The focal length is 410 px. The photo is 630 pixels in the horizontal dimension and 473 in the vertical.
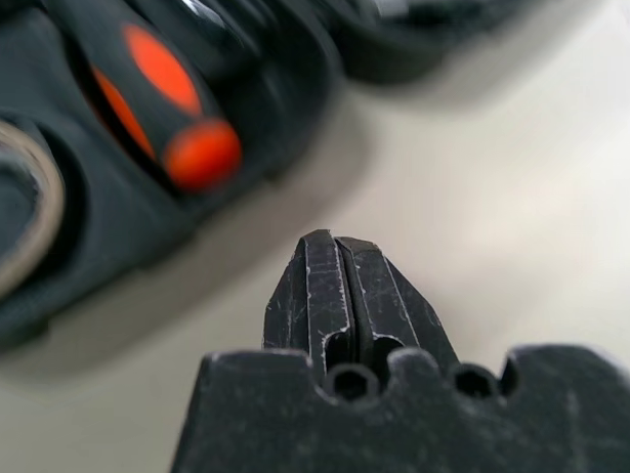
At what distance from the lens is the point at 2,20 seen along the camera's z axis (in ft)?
0.396

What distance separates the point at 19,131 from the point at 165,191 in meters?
0.042

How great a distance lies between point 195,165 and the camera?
11.0 centimetres

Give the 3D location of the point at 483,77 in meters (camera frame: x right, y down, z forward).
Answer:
(0.060, -0.057, 0.145)

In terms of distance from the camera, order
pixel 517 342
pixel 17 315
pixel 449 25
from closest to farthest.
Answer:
1. pixel 17 315
2. pixel 517 342
3. pixel 449 25

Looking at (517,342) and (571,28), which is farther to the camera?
(571,28)

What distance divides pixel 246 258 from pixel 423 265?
0.165ft

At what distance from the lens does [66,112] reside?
4.32 inches

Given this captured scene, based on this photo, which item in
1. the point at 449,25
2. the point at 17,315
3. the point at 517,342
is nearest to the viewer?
the point at 17,315

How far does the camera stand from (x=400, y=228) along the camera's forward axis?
4.76 inches

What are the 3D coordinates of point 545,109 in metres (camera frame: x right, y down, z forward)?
(0.081, -0.045, 0.144)

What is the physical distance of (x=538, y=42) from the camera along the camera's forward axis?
0.154 meters

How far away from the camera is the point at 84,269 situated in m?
0.098

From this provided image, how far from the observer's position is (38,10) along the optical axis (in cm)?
12.2

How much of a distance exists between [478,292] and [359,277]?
53 millimetres

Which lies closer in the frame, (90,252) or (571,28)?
(90,252)

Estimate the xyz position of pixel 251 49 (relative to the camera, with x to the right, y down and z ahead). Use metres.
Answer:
(-0.020, -0.061, 0.131)

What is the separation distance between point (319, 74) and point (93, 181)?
0.071 meters

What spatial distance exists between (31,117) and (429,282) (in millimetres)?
118

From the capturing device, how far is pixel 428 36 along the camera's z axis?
131mm

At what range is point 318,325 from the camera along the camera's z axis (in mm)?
66

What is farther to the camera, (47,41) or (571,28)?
(571,28)

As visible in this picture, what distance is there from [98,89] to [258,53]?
0.164 ft
